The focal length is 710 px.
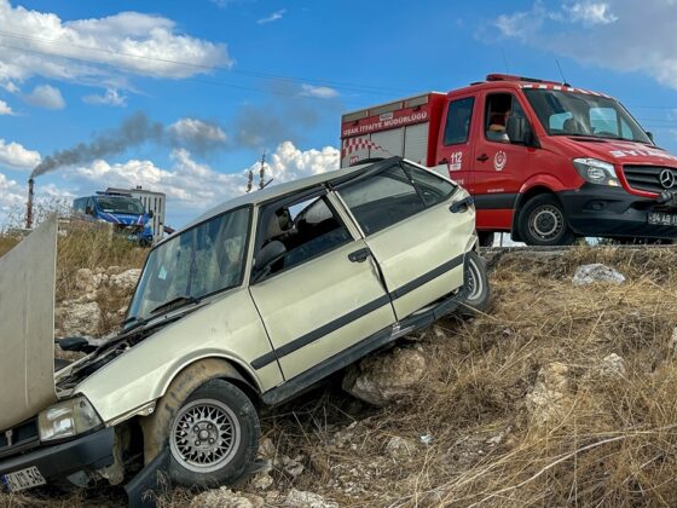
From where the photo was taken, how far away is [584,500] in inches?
140

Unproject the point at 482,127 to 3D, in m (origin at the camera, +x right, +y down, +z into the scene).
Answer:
(1.81, -1.59, 8.98)

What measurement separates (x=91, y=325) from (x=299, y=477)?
562 cm

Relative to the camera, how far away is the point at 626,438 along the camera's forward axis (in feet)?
12.4

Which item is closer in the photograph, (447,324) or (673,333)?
(673,333)

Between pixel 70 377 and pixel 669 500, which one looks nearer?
pixel 669 500

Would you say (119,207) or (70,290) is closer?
(70,290)

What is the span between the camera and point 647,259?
22.5 ft

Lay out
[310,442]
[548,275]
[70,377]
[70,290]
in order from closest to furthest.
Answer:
[70,377]
[310,442]
[548,275]
[70,290]

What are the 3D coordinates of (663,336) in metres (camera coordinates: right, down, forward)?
(2.24, 0.57, 5.01)

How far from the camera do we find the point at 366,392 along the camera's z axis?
17.5 ft

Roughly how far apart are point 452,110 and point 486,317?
14.7 ft

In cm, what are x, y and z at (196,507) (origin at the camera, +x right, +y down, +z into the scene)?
(-77, 137, 379)

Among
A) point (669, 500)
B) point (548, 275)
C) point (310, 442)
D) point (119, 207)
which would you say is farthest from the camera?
point (119, 207)

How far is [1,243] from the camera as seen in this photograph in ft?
42.1

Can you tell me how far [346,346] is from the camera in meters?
4.88

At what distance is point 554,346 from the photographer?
5309 mm

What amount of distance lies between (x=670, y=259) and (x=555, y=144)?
1911 millimetres

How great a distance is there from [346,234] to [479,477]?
1996 millimetres

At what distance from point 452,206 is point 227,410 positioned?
2658 millimetres

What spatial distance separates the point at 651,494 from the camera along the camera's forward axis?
3478mm

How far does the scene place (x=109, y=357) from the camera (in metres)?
4.38

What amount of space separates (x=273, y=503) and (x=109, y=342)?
156cm
